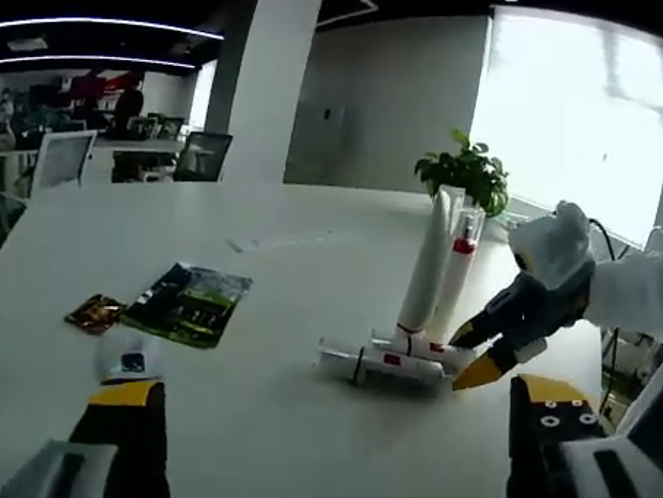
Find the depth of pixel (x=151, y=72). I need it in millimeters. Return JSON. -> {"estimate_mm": 4314}
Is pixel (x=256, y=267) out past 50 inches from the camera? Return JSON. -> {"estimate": false}
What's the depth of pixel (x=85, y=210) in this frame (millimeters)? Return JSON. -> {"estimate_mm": 528}
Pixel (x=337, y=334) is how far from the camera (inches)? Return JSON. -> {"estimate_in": 13.4}
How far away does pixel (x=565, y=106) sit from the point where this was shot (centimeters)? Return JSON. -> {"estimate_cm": 176.6}
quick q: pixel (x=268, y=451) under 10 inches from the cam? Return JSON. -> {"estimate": true}
